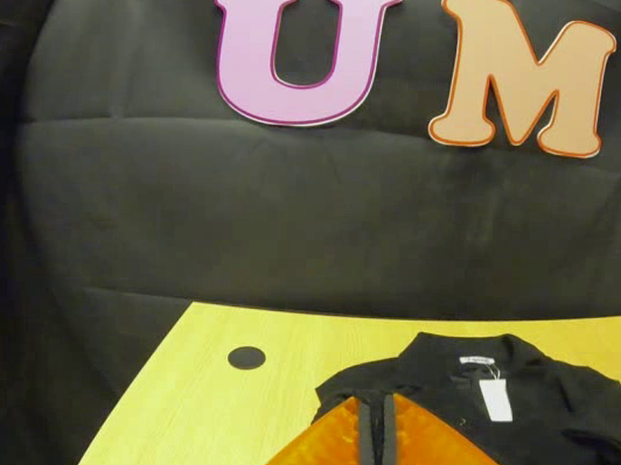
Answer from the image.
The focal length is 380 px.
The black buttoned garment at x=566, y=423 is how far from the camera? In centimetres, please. The distance between the lens and the black buttoned garment at x=566, y=423 is 26.8 cm.
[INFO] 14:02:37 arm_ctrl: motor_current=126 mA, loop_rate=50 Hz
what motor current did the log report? 126 mA
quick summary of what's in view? A black garment with a white tag lies on a yellow table beside orange gripper fingers, with big letters U and M on a dark backdrop behind.
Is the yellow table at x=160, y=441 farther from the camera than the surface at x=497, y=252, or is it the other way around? Seen from the camera, of the yellow table at x=160, y=441 and the surface at x=497, y=252 the further one is the surface at x=497, y=252.
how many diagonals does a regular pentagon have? A regular pentagon has five diagonals.
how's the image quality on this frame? It's a bit soft and low-res, but the main shapes are easy to make out.
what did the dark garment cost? Can't tell from the photo.
